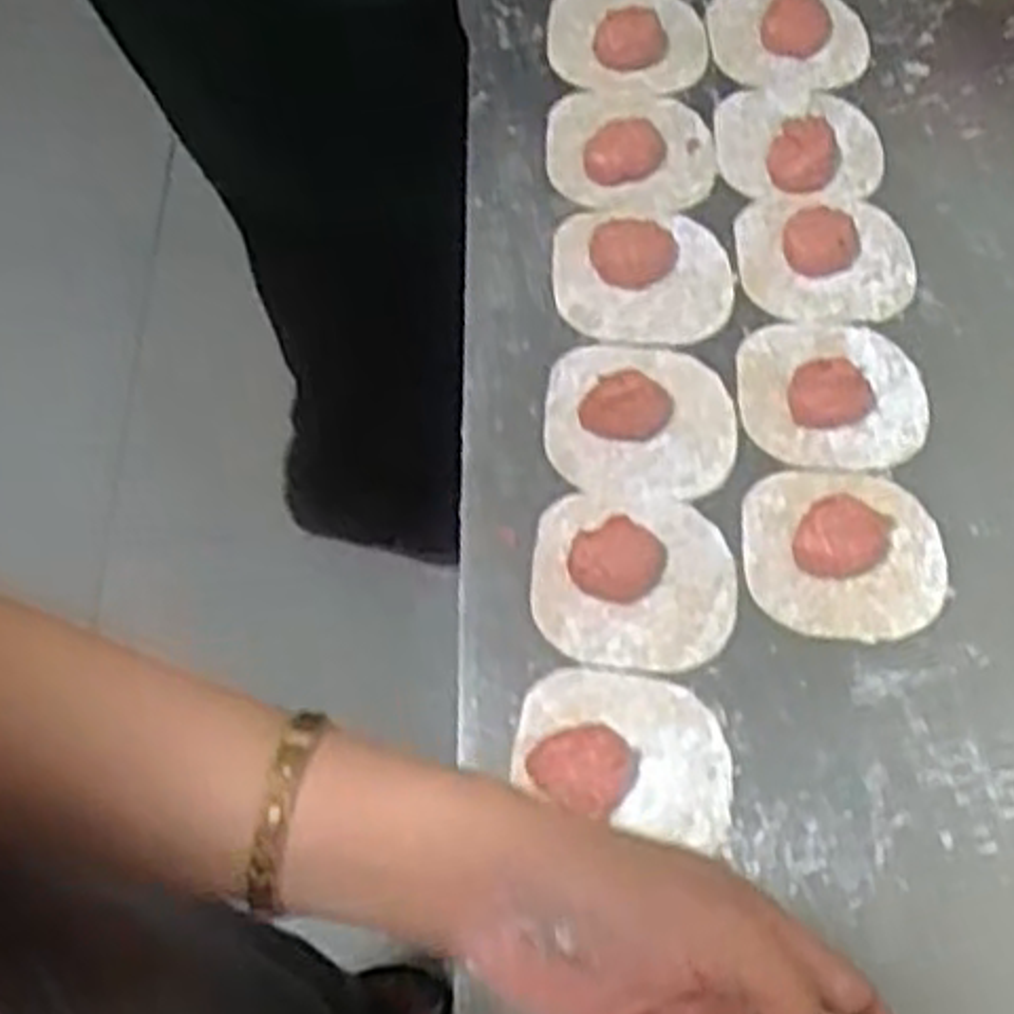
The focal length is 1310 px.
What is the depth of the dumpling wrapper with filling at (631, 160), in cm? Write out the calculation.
Endpoints: (544, 153), (714, 153)
Real span: about 8.7 cm
Span in pixels = 714 - 544 = 170 px
Distance from the camera = focal length * real span / span in pixels = 1310 * 8.7 / 170 = 67.0 cm
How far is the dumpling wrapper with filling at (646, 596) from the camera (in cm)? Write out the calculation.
Endpoints: (528, 589), (739, 587)
Real span: about 9.0 cm
Span in pixels = sqrt((739 - 528)^2 + (589 - 587)^2) = 211 px
Distance from the camera = focal length * real span / span in pixels = 1310 * 9.0 / 211 = 55.9 cm
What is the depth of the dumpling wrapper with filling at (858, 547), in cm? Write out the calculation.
Endpoints: (740, 557), (947, 557)
Real span: about 8.9 cm
Span in pixels = 947 - 740 = 207 px
Distance from the camera = focal length * real span / span in pixels = 1310 * 8.9 / 207 = 56.3 cm
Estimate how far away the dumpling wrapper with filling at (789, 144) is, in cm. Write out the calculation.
Endpoints: (714, 144), (881, 144)
Real span: about 8.7 cm
Span in pixels = 881 - 714 = 167 px
Distance from the camera = focal length * real span / span in pixels = 1310 * 8.7 / 167 = 68.2 cm
